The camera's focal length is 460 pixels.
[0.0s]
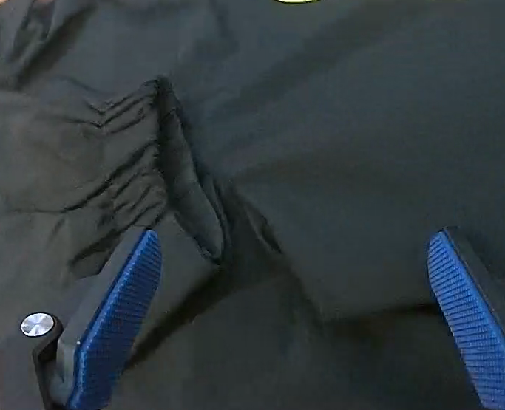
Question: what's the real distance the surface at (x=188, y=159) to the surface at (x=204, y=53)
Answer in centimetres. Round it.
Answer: About 4 cm

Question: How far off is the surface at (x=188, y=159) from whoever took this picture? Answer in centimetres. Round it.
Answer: About 17 cm

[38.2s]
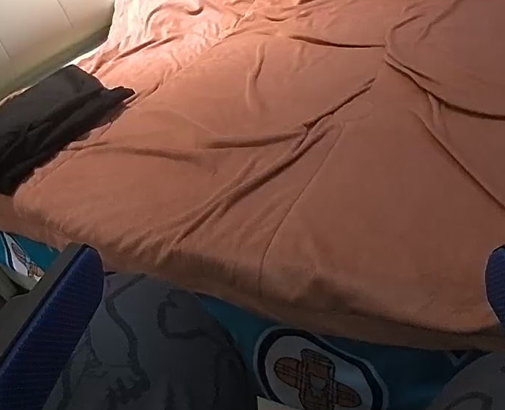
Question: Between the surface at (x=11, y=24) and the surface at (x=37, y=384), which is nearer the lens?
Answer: The surface at (x=37, y=384)

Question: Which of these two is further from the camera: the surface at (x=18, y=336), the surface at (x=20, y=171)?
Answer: The surface at (x=20, y=171)

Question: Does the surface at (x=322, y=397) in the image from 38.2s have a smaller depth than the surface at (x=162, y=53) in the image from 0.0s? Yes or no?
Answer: No

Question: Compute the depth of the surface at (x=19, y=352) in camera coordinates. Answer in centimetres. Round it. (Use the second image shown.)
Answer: About 8 cm

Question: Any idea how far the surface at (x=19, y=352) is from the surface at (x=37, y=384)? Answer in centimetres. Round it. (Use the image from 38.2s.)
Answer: About 1 cm

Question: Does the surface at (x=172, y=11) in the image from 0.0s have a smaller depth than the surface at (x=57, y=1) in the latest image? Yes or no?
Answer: Yes

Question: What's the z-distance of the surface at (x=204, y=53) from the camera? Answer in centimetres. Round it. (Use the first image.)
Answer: About 17 cm

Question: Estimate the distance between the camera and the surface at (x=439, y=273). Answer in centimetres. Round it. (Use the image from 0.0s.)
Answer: About 10 cm

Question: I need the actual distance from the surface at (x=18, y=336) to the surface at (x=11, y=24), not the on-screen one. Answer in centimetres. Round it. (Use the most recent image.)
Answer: About 122 cm

